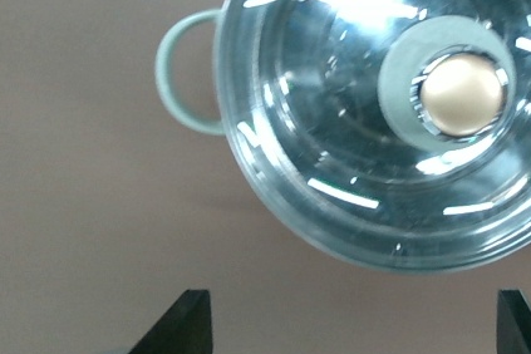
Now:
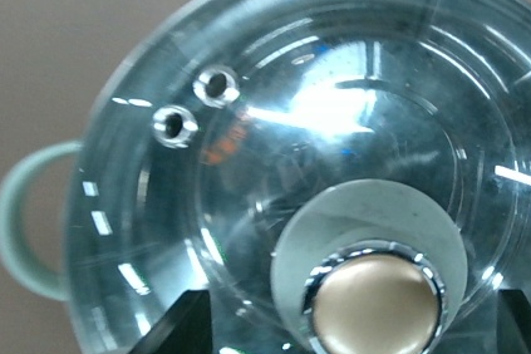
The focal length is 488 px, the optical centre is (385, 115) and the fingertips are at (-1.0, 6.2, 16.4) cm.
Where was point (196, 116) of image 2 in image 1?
out of view
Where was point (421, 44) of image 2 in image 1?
out of view
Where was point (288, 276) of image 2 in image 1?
[393, 85]
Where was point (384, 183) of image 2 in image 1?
[455, 18]
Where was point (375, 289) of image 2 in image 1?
[463, 75]
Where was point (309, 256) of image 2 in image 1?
[408, 70]
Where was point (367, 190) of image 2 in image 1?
[444, 22]
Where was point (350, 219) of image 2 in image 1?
[434, 43]
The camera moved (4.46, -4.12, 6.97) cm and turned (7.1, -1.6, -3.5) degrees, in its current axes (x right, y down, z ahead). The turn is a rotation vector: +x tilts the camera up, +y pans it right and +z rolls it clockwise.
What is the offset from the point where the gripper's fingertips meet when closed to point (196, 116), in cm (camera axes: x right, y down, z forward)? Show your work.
In image 1: out of view, so can't triangulate
Estimated depth ≈ 20.6 cm
Right of the camera = (x - centre x) · depth / focal length = (196 - 385) · 20.6 / 488 = -8.0 cm
Down from the camera = (y - centre y) · depth / focal length = (116 - 115) · 20.6 / 488 = 0.0 cm
Offset = (right, down, depth) - fingertips = (-8.0, 0.0, 20.6) - (-1.0, 6.2, 16.4) = (-7.0, -6.2, 4.2) cm
Between the fingers? no
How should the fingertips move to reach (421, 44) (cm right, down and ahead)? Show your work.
In image 1: out of view, so can't triangulate
Estimated depth ≈ 22.0 cm
Right of the camera = (x - centre x) · depth / focal length = (421 - 385) · 22.0 / 488 = 1.6 cm
Down from the camera = (y - centre y) · depth / focal length = (44 - 115) · 22.0 / 488 = -3.2 cm
Offset = (right, down, depth) - fingertips = (1.6, -3.2, 22.0) - (-1.0, 6.2, 16.4) = (2.6, -9.4, 5.6) cm
Between the fingers? no
